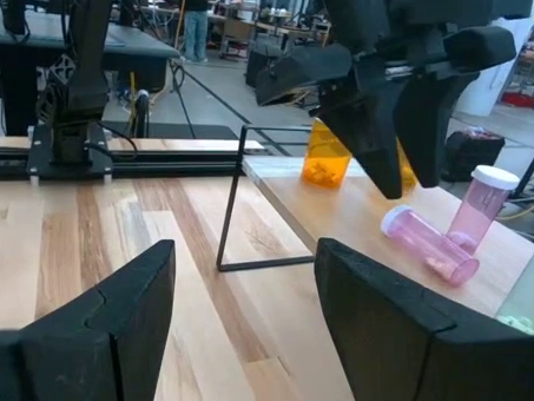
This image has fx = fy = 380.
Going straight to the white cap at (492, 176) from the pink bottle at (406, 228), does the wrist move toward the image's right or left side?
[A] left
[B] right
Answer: [B]
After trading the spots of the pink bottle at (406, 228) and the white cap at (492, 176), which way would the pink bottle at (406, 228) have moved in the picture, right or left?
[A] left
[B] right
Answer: [B]
